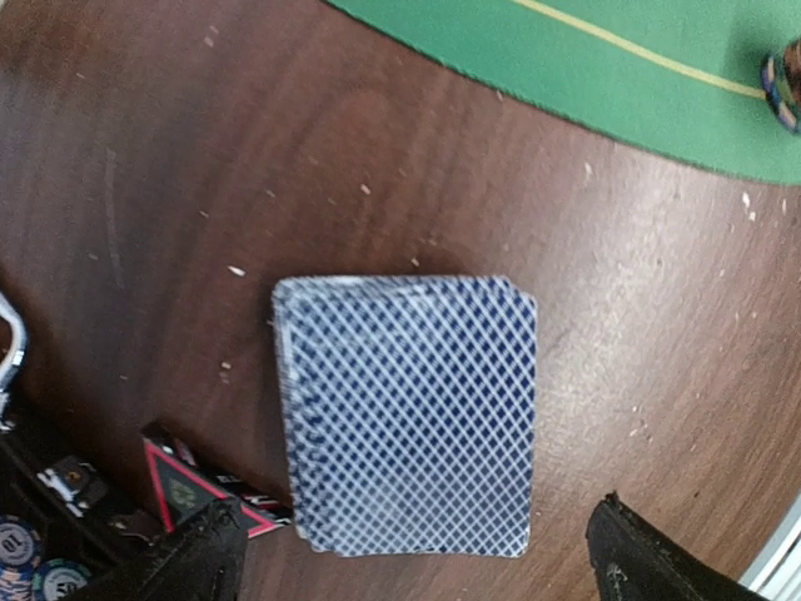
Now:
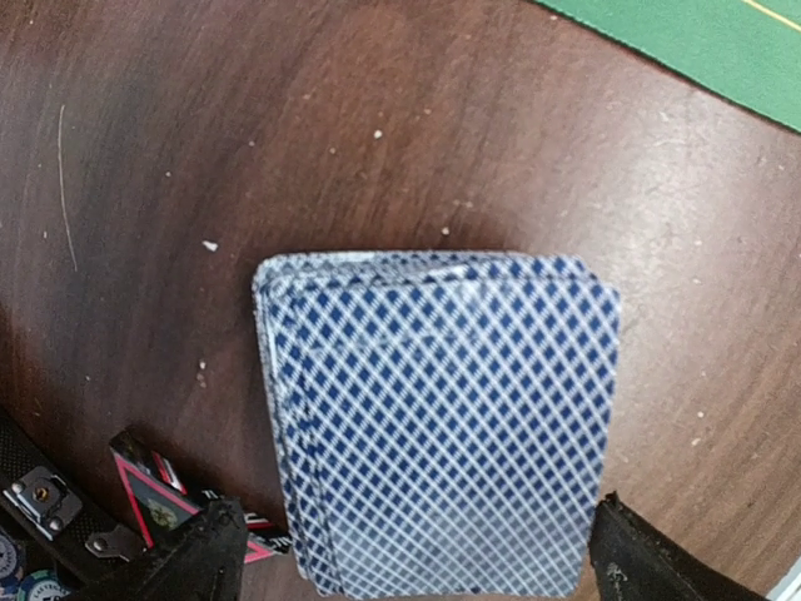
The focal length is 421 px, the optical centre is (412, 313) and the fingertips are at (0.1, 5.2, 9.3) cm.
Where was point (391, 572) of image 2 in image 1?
[373, 530]
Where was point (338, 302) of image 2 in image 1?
[335, 310]
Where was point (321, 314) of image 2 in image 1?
[322, 318]
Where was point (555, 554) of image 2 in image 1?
[504, 514]
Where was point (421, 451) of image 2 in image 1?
[394, 423]
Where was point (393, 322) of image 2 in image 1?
[374, 325]
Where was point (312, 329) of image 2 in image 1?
[316, 329]
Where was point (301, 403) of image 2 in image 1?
[305, 384]
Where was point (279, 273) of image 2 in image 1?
[292, 289]
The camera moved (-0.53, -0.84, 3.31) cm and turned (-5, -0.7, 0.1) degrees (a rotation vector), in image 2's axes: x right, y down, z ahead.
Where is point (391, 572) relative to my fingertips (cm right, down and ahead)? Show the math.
In image 1: (373, 530)
Lens distortion: too large to triangulate
Estimated depth ≈ 9.1 cm
Right of the camera ≈ -0.5 cm
Down from the camera ≈ 6.5 cm
From the fingertips = (right, down, depth) − fingertips = (-0.5, 6.5, 9.1) − (0.1, 5.2, 9.3) = (-0.6, 1.3, -0.2) cm
Between the fingers? maybe
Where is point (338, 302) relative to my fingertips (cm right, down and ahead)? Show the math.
In image 1: (335, 310)
Lens distortion: small
Without the rotation = (335, 310) rotated by (5, 0.7, -0.1) degrees = (340, 273)
Disparity in y = 273 − 302 = -29 px
Pixels from centre = 273 − 313 = -40 px
Depth = (focal length × move down − pixels from centre × move ahead) / disparity = (421 × (-0.84) − (-40) × 3.31) / (-29) = (-353.64 − (-132.4)) / (-29) = -221.24 / (-29) = 7.6 cm
Right of the camera = (x − centre x) × depth / focal length = (338 − 412) × 7.6 / 421 = -1.3 cm
Down from the camera = (y − centre y) × depth / focal length = (302 − 313) × 7.6 / 421 = -0.2 cm
From the fingertips = (right, down, depth) − fingertips = (-1.3, -0.2, 7.6) − (0.1, 5.2, 9.3) = (-1.4, -5.4, -1.7) cm
Between the fingers? no
